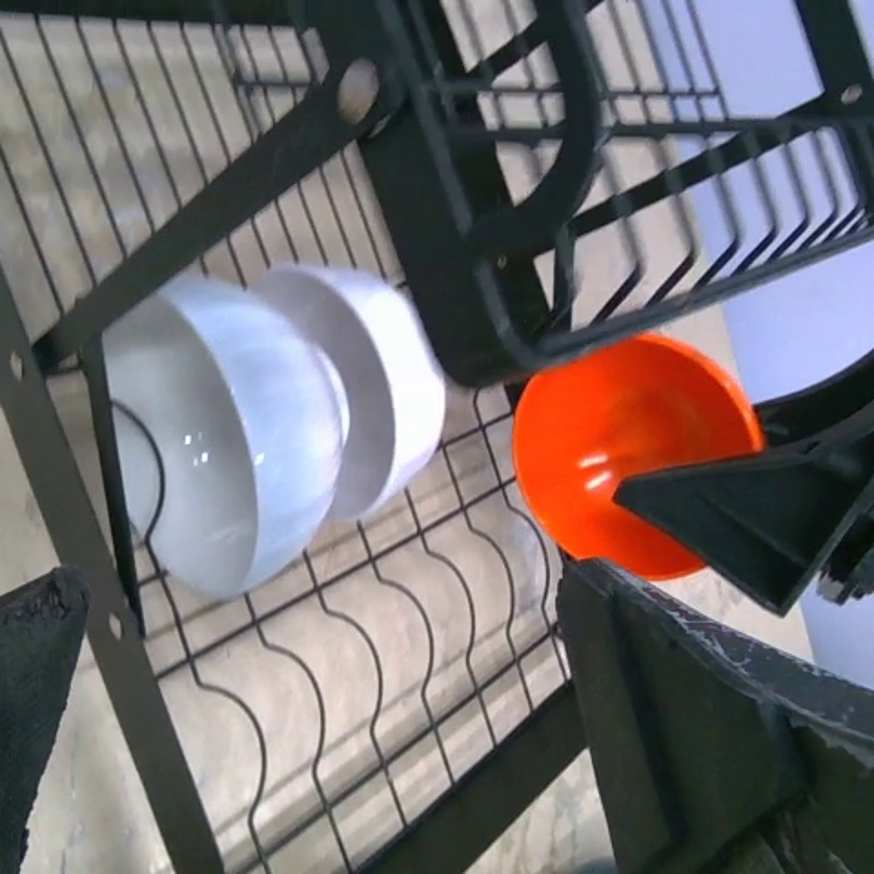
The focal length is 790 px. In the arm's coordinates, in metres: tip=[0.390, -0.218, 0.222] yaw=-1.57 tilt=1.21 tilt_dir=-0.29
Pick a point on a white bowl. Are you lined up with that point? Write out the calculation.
White bowl: at (352, 314)
Going straight down, the gripper lands at: (37, 624)
Error right in the picture ≈ 0.069 m
Error up in the picture ≈ 0.111 m
Picture right, in the arm's axes = (cos(yaw), sin(yaw)) = (cos(-1.57), sin(-1.57)) = (0.001, -1.000)
Picture up, in the arm's axes = (-sin(yaw), cos(yaw)) = (1.000, 0.001)
Move = error right × picture right + error up × picture up = 0.069 × (0.001, -1.000) + 0.111 × (1.000, 0.001) = (0.111, -0.069) m
Goal = tip + move = (0.390, -0.218) + (0.111, -0.069) = (0.501, -0.287) m
Distance to move = √(0.111² + (-0.069)²) = 0.131 m
Lined up (within 0.02 m)? 0.131 ≥ 0.02, so no
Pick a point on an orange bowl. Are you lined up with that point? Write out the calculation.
Orange bowl: at (630, 410)
Going straight down, the gripper lands at: (37, 624)
Error right in the picture ≈ 0.197 m
Error up in the picture ≈ 0.092 m
Picture right, in the arm's axes = (cos(yaw), sin(yaw)) = (cos(-1.57), sin(-1.57)) = (0.001, -1.000)
Picture up, in the arm's axes = (-sin(yaw), cos(yaw)) = (1.000, 0.001)
Move = error right × picture right + error up × picture up = 0.197 × (0.001, -1.000) + 0.092 × (1.000, 0.001) = (0.092, -0.197) m
Goal = tip + move = (0.390, -0.218) + (0.092, -0.197) = (0.482, -0.415) m
Distance to move = √(0.092² + (-0.197)²) = 0.217 m
Lined up (within 0.02 m)? 0.217 ≥ 0.02, so no
